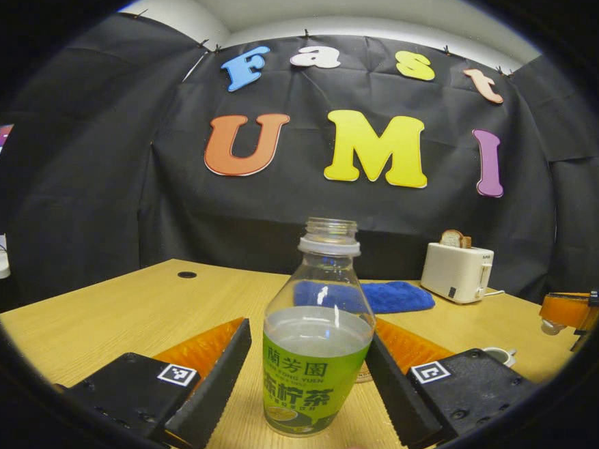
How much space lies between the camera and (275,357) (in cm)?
9.3

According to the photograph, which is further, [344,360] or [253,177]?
[253,177]

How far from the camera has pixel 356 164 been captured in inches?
23.37

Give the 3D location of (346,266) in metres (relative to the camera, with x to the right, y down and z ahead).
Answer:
(0.024, 0.024, 0.107)

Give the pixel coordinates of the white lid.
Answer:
[549,326]

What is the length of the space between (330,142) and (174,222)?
0.574m

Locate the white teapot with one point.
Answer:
(500,355)

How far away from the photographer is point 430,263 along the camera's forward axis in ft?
1.704

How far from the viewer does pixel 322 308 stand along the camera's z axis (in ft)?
0.318

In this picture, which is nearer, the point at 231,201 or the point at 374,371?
the point at 374,371

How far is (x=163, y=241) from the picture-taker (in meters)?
0.634

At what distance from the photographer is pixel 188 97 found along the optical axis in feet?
2.134

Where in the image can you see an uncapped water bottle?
(315, 349)

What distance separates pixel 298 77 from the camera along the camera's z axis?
0.644 meters

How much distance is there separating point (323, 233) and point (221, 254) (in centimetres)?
58.2

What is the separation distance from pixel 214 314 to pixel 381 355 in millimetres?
296

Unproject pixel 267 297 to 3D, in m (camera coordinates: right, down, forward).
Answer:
(-0.066, 0.169, 0.417)

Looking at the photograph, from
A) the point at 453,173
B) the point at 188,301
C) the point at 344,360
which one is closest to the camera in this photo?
the point at 344,360

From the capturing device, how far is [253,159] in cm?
61.9

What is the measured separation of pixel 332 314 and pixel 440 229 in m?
0.644
